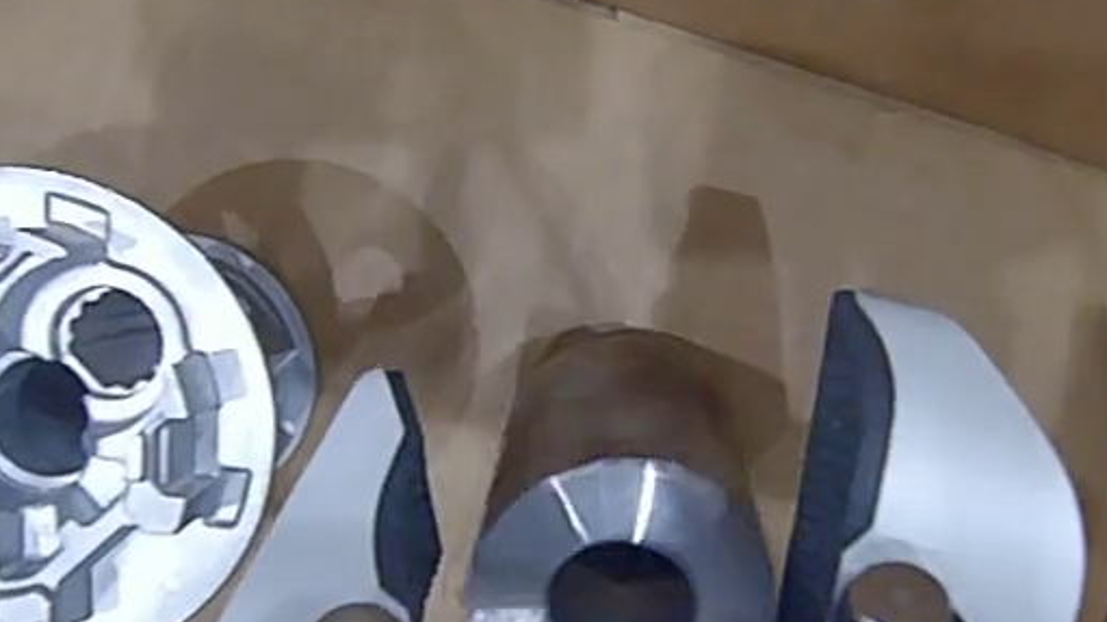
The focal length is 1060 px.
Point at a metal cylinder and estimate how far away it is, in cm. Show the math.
Location: (627, 573)
Edge pixels: (489, 501), (771, 570)
Span in the image = √((771 - 489)² + (570 - 501)²) = 290 px
Actual span ≈ 3.1 cm
Distance = focal length · actual span / span in the image = 1060 · 3.1 / 290 = 11.3 cm
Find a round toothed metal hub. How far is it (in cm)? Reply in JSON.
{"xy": [20, 423], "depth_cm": 12.3}
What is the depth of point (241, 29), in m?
0.165
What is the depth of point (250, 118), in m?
0.168
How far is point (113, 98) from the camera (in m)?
0.166
